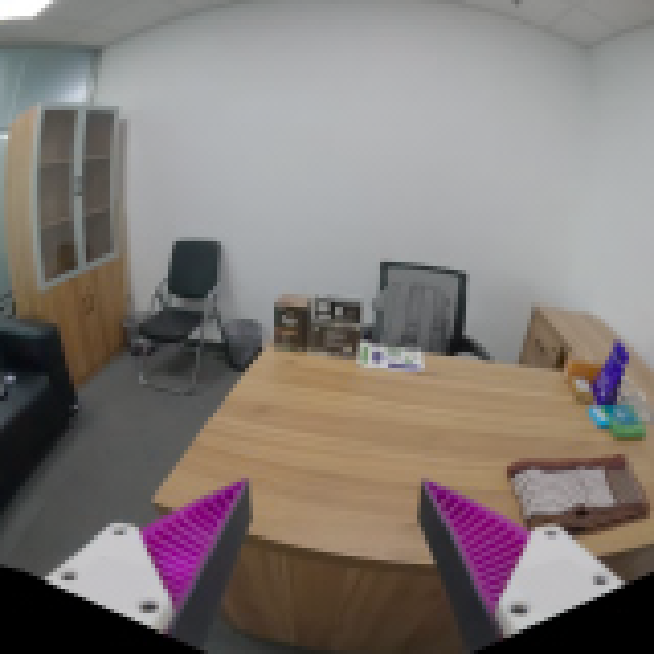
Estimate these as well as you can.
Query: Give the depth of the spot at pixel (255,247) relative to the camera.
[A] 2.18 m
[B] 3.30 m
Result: [A] 2.18 m
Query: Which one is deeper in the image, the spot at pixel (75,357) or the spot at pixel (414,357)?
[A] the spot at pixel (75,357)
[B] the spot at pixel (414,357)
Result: [A] the spot at pixel (75,357)
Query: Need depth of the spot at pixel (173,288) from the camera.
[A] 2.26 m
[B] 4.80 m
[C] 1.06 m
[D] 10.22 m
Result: [A] 2.26 m
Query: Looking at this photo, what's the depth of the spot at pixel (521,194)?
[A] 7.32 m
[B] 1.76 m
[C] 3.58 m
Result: [B] 1.76 m
